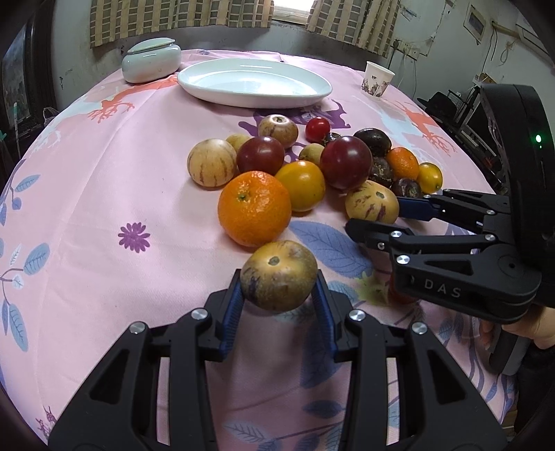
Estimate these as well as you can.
From this vantage point, how far off is point [179, 130]? Use a full sentence.
Answer: Relative to the camera, point [179, 130] sits at a depth of 20.9 centimetres.
distance camera point [269, 278]
Use a full sentence.
Answer: Measured from the camera, point [269, 278] is 9.6 centimetres away.
i need the depth for point [193, 338]
Use a full sentence.
Answer: The range from the camera to point [193, 338] is 6.2 centimetres.
Which is the more distant of point [153, 246] and point [411, 144]? Use a full sentence.
Answer: Of point [153, 246] and point [411, 144], the more distant from the viewpoint is point [411, 144].
How far away does point [254, 286] sit from the point where this was shot? Use a full sentence.
Answer: The camera is separated from point [254, 286] by 9.7 centimetres.
What's the distance to point [221, 372] from the camera position? Use a full sentence.
Answer: From the lens, point [221, 372] is about 8.9 centimetres away.
Distance between point [411, 144] and point [193, 338] please
Use a full sentence.
Answer: The distance of point [411, 144] from point [193, 338] is about 38.8 centimetres.
